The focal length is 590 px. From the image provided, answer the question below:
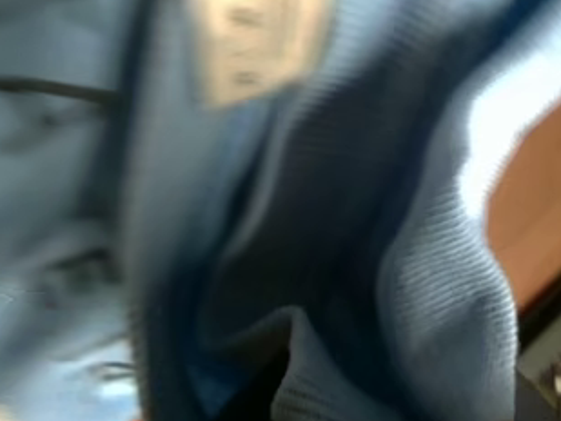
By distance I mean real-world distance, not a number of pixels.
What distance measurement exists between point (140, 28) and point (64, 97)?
16 mm

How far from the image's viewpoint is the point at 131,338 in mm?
127

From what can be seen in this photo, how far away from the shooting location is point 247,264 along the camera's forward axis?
12.8 cm

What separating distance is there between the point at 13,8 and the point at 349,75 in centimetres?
6.1

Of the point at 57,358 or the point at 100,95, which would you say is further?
the point at 57,358

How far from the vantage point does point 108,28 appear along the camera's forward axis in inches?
3.84

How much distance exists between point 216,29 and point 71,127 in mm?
29

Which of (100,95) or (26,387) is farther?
(26,387)

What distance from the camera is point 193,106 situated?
109 millimetres

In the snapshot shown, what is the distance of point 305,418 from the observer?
0.080 m

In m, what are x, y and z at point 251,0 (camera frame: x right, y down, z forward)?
(-0.005, -0.037, 0.103)

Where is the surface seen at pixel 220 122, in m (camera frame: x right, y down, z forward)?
(-0.011, -0.017, 0.113)

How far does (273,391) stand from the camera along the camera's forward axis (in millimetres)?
80

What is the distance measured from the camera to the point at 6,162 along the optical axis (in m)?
0.101

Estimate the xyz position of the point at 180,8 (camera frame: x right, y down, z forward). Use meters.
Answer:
(-0.016, -0.033, 0.099)

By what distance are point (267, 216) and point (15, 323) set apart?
4.9 centimetres

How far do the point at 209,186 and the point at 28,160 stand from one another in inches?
1.22

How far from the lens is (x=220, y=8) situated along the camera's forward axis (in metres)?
0.101

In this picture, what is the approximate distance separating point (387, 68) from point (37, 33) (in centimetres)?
6.7

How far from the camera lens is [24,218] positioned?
0.108 m
